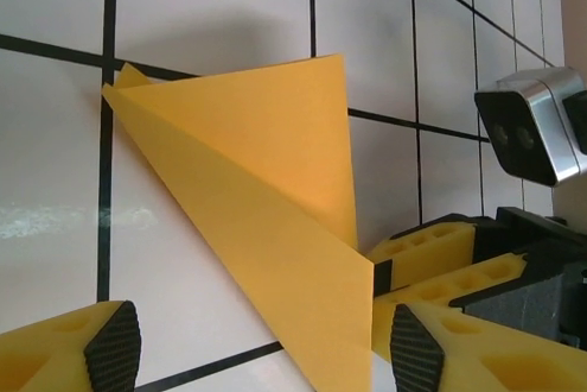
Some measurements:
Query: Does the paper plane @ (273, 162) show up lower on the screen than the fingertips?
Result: no
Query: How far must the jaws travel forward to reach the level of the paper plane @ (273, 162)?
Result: 2.9 inches
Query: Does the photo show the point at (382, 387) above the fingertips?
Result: no
